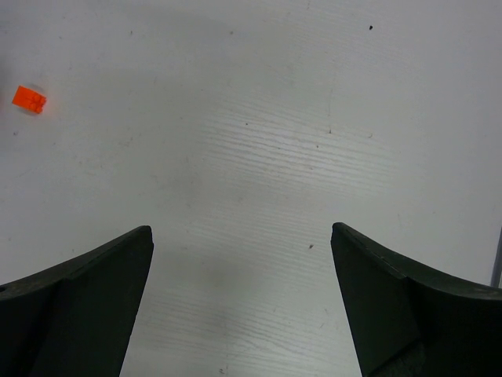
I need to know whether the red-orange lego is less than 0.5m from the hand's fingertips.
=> yes
